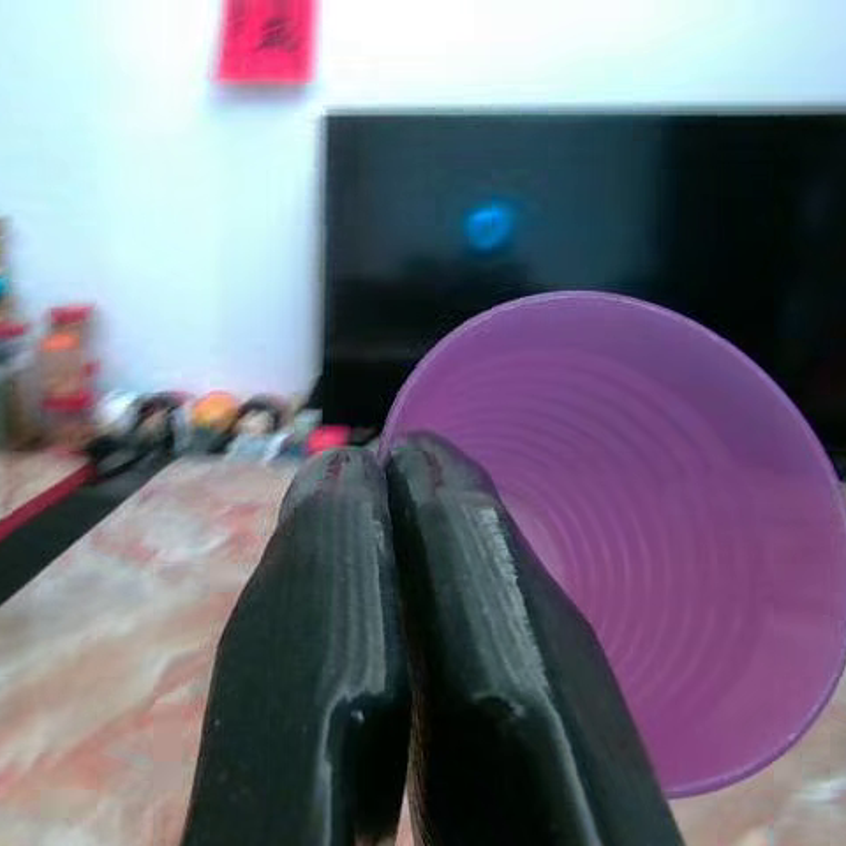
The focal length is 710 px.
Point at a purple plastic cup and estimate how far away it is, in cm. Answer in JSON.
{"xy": [672, 489], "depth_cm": 13.6}
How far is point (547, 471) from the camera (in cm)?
15.3
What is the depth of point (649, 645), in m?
0.130
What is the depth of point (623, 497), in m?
0.145
